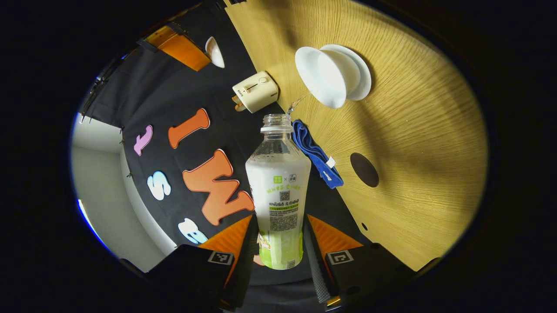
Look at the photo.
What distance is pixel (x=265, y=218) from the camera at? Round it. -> 4 inches
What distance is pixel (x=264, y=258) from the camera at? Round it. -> 5 inches
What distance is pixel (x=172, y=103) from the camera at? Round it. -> 24 inches
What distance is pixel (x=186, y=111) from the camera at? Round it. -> 25 inches
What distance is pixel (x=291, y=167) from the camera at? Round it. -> 4 inches
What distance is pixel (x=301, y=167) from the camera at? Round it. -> 4 inches
